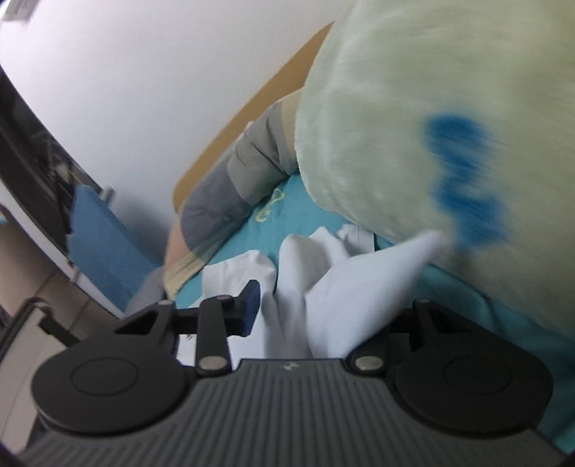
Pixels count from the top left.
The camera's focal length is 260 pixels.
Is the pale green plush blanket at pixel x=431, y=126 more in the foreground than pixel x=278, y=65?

yes

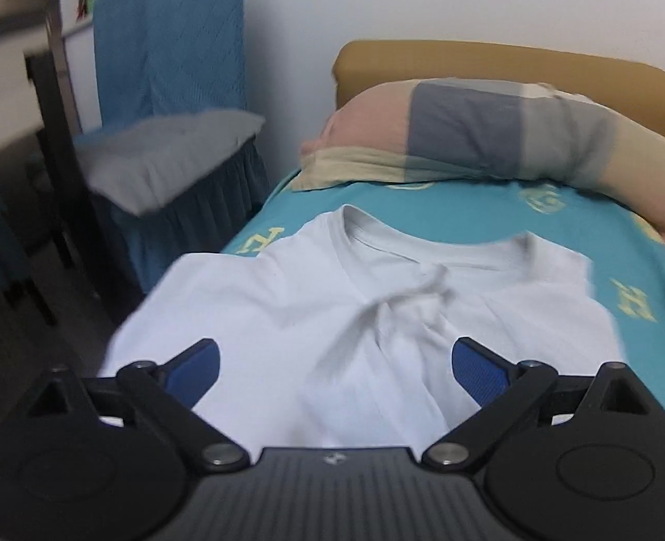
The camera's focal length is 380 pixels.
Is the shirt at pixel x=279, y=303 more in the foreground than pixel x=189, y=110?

yes

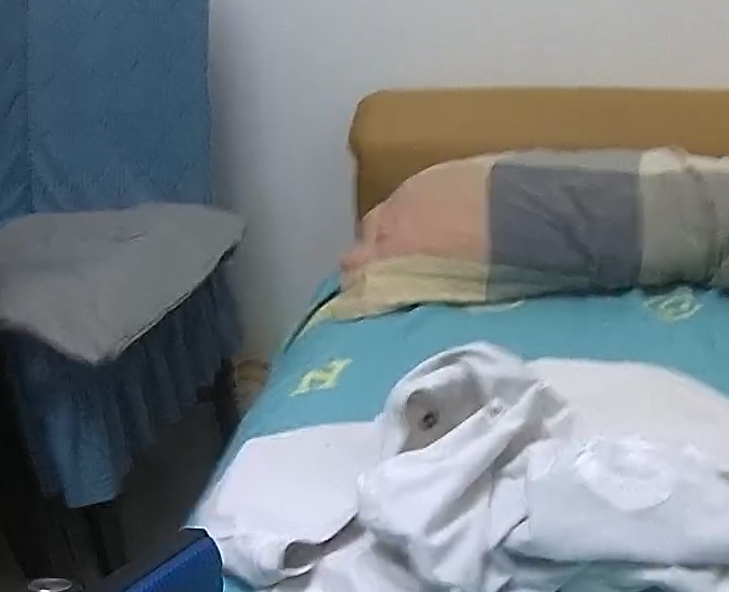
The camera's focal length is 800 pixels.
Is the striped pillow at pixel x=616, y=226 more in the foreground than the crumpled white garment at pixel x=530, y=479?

no

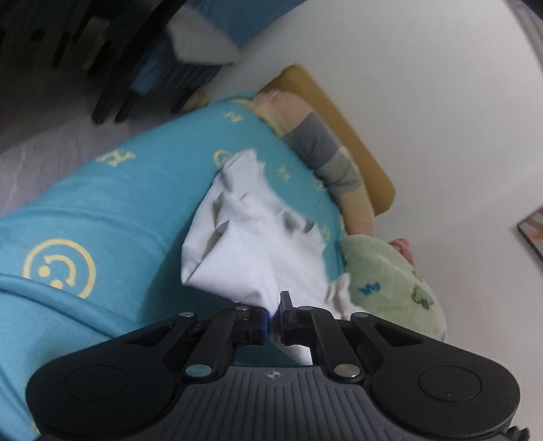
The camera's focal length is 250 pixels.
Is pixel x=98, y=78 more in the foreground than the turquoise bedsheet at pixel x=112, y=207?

no

